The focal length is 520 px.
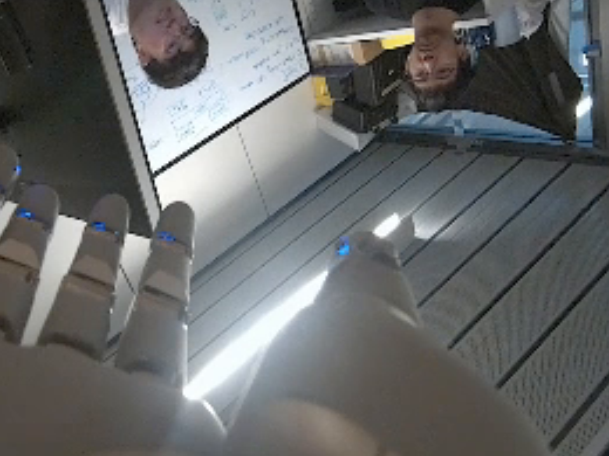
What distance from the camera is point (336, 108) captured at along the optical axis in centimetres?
297.5

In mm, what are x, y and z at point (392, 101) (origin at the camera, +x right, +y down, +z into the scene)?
(404, -592, 2825)

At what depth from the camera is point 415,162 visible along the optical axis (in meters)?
3.047

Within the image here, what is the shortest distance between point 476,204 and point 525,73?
536 millimetres

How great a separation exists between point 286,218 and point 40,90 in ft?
7.666

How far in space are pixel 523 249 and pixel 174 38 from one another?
151.7 centimetres

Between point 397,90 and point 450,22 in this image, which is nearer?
point 450,22

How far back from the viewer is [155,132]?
2.190 metres

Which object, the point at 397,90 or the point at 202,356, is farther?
the point at 397,90

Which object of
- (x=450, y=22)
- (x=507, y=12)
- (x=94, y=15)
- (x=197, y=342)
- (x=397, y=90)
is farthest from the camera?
(x=397, y=90)

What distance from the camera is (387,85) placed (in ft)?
8.920

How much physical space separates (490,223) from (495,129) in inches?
25.95

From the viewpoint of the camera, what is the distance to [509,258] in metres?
2.212

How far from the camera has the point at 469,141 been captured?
2943 mm

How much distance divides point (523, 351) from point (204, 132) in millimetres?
1476

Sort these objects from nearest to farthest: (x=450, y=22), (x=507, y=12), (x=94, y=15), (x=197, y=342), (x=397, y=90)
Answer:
1. (x=94, y=15)
2. (x=450, y=22)
3. (x=507, y=12)
4. (x=197, y=342)
5. (x=397, y=90)

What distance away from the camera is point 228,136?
2.786m

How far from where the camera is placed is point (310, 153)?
10.542ft

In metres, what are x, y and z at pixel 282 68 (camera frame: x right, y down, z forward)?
(-0.132, -0.746, 2.678)

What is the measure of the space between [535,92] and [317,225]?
1073mm

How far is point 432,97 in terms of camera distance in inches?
64.92

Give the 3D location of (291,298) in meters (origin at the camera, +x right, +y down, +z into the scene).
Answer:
(-0.078, 0.292, 2.410)

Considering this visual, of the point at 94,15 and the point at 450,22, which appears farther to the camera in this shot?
the point at 450,22
